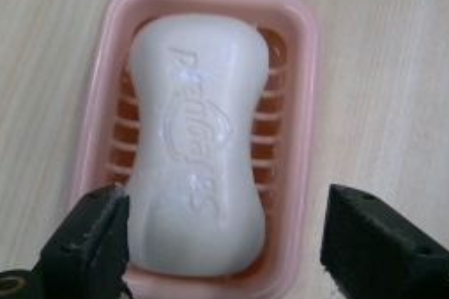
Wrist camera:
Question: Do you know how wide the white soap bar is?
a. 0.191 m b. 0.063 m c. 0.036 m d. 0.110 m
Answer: c. 0.036 m

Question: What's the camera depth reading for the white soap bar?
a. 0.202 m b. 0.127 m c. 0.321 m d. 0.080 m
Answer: b. 0.127 m

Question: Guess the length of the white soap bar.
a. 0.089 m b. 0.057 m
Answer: a. 0.089 m

